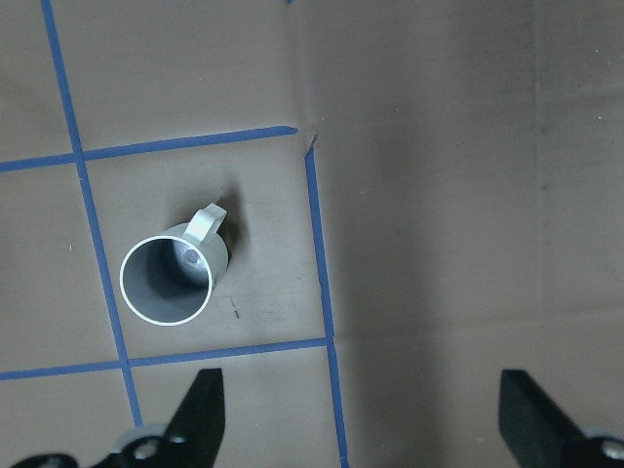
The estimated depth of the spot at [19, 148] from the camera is 46.6cm.
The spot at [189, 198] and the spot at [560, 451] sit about 43.3cm from each other.
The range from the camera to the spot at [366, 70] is 45.2cm.
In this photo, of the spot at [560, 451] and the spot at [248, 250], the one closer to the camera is the spot at [560, 451].
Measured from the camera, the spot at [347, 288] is 49.9cm away.
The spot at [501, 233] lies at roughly 48.7cm from the camera.
